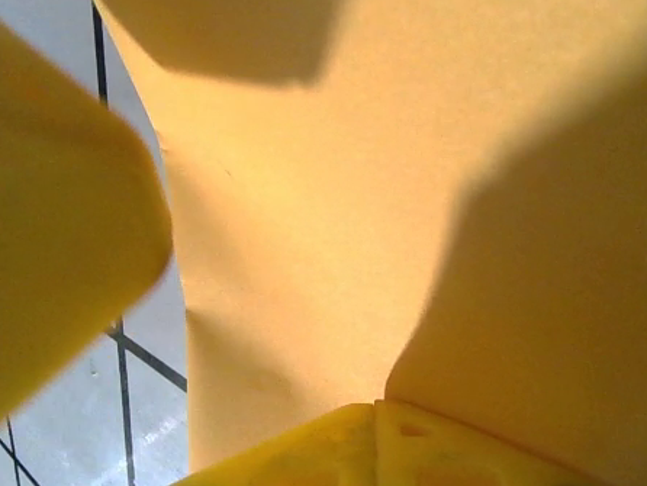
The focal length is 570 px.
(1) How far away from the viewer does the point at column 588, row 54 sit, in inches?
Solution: 2.2 in
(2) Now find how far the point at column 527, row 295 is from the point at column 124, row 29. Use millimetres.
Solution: 95 mm
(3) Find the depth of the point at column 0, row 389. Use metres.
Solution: 0.056 m
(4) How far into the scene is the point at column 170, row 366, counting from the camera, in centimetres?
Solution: 14.1 cm
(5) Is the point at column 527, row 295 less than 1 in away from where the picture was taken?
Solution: no
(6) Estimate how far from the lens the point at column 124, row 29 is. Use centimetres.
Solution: 11.7 cm
